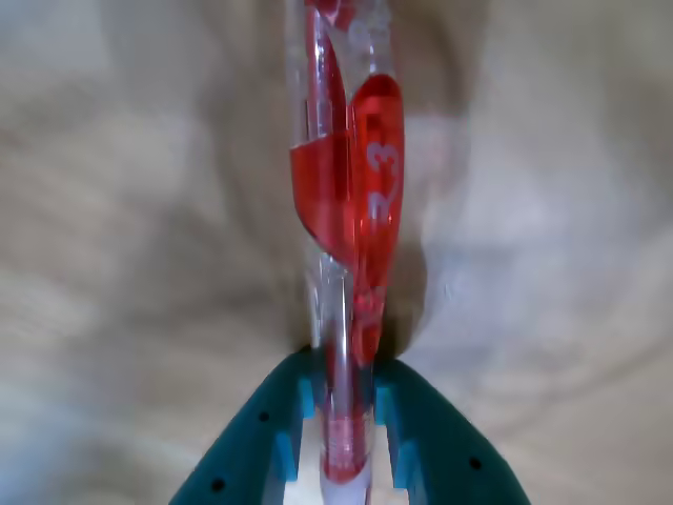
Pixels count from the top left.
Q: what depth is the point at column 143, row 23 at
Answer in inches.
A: 3.9in
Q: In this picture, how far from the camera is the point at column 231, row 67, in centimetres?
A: 10.3cm
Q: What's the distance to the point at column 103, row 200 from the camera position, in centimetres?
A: 12.0cm
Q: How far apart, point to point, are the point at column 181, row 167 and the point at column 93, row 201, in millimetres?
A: 32mm
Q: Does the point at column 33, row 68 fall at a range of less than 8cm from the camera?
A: no
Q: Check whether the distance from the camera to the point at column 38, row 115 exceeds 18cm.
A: no
